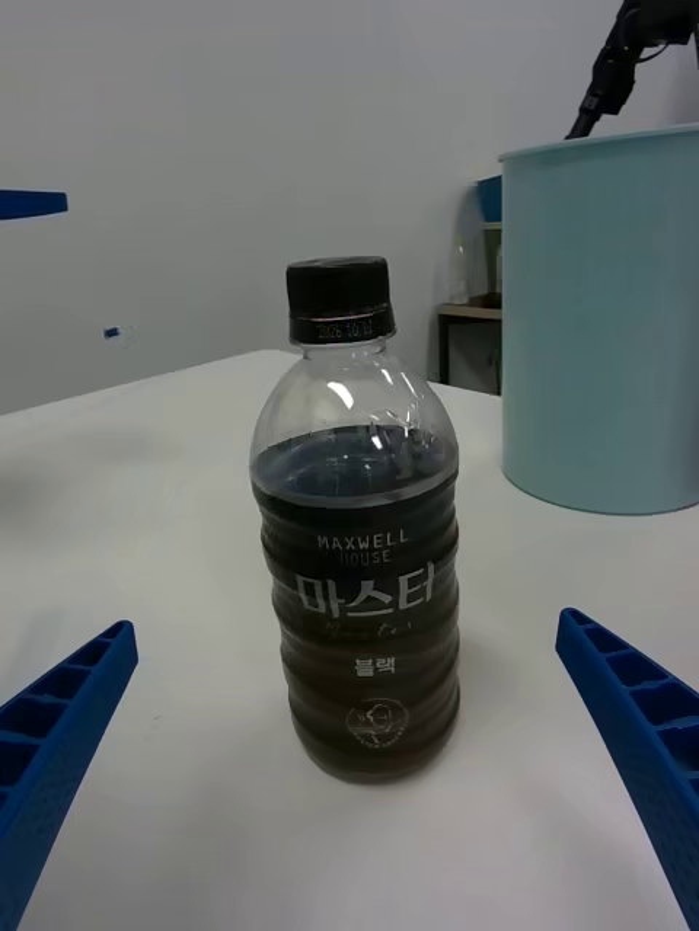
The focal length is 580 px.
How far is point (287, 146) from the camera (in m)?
1.42
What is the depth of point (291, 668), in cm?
20.5
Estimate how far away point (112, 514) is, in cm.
44.0
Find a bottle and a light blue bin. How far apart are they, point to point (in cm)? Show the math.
Bottle: pixel (353, 476), depth: about 16.1 cm
Light blue bin: pixel (600, 328), depth: about 33.1 cm
Gap across the image: about 17.0 cm
Depth gap = 33.1 - 16.1 = 17.0 cm
Total distance = sqrt(gap across the image^2 + depth gap^2) = sqrt(17.0^2 + 17.0^2) = 24.0 cm
